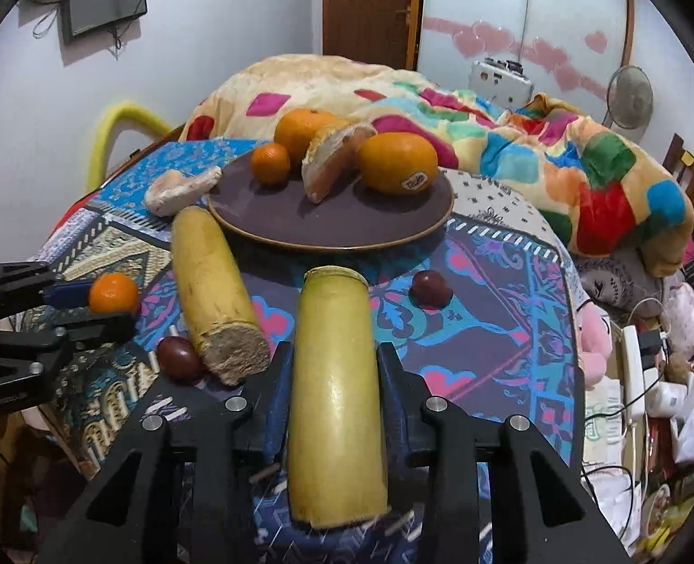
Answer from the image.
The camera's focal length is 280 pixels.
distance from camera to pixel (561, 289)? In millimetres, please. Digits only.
168
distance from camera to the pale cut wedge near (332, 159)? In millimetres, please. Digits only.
187
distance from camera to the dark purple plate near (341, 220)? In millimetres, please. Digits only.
193
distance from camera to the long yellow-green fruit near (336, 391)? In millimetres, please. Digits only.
89
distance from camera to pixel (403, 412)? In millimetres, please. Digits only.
76
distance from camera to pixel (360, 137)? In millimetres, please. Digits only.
200
